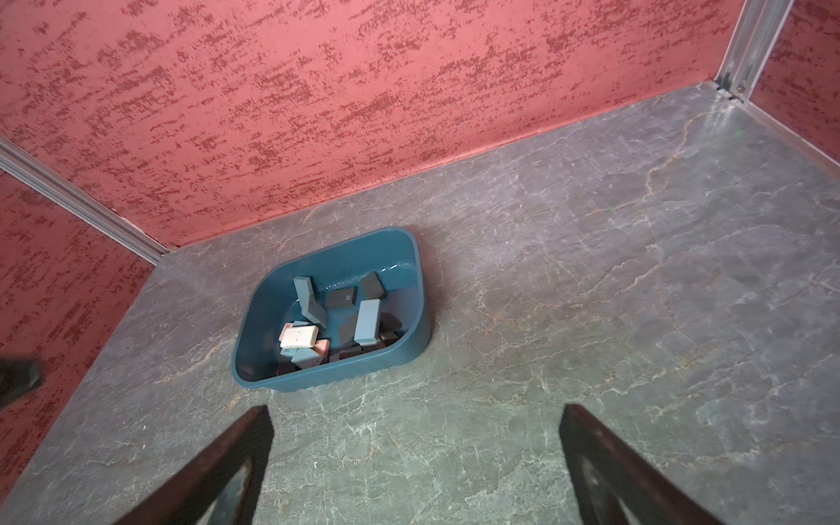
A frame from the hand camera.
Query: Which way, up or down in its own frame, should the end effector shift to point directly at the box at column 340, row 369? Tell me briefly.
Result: It's down in the gripper's frame.
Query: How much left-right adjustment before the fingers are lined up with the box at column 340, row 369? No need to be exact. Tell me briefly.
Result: 3 inches left, roughly.
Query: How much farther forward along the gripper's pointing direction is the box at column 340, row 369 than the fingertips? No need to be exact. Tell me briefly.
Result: Still 6 inches.
